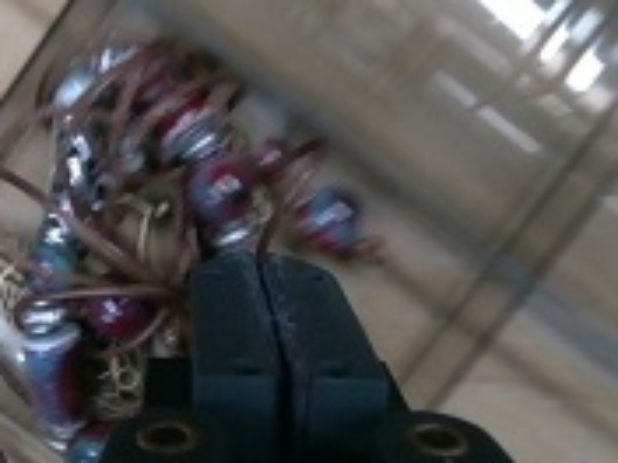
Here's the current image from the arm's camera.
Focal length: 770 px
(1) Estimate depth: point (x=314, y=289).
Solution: 9.3 centimetres
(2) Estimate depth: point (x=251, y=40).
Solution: 12.1 centimetres
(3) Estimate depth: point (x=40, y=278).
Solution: 9.3 centimetres
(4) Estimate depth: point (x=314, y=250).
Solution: 12.4 centimetres
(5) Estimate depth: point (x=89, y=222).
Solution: 9.5 centimetres
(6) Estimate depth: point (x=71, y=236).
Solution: 9.4 centimetres
